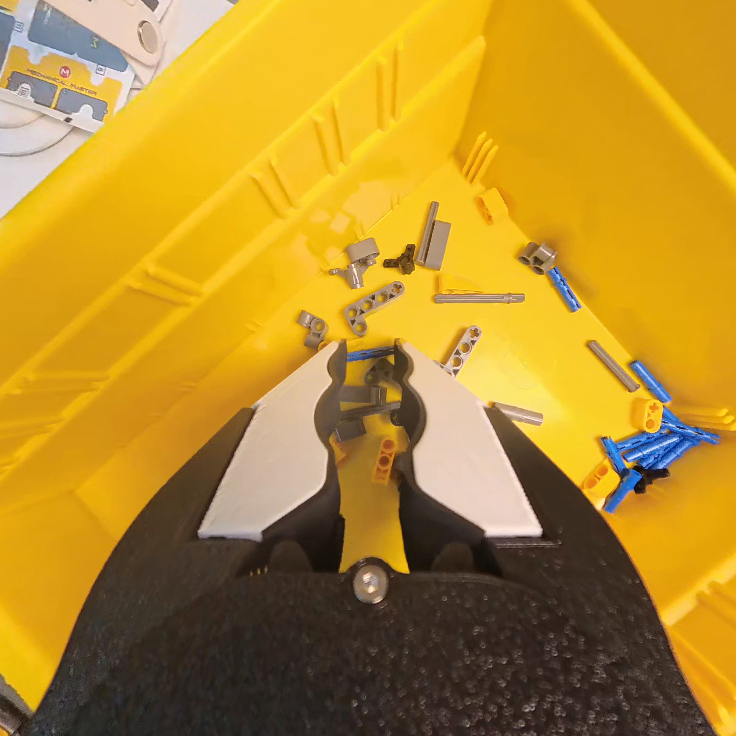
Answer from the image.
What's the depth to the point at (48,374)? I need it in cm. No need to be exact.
10 cm
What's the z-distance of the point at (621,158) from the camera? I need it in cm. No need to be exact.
10 cm
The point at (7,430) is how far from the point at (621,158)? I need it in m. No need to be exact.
0.21 m
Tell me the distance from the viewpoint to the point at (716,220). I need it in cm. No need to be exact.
9 cm
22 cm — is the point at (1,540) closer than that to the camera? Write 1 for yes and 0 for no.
1
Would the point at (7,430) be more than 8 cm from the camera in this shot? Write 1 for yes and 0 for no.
1
